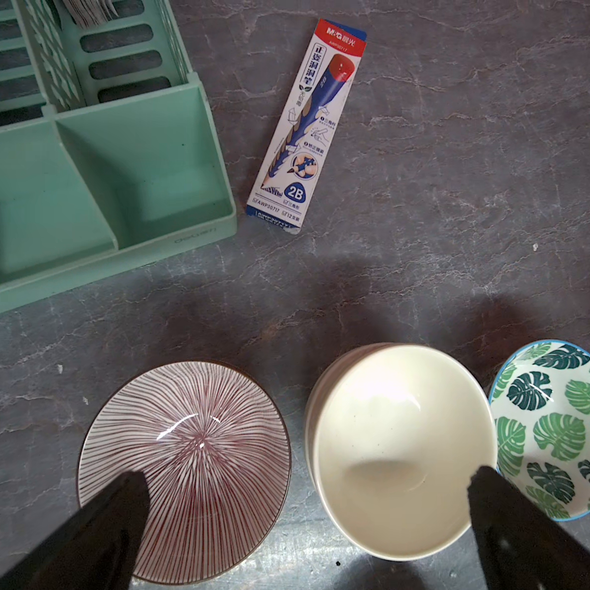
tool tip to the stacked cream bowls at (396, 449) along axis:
10.8 cm
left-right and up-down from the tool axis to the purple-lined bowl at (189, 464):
7.9 cm left; 11.0 cm down
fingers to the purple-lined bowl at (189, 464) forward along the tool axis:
9.2 cm
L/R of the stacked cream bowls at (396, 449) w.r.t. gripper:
right
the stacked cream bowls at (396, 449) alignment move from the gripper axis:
6.6 cm right; 11.7 cm down
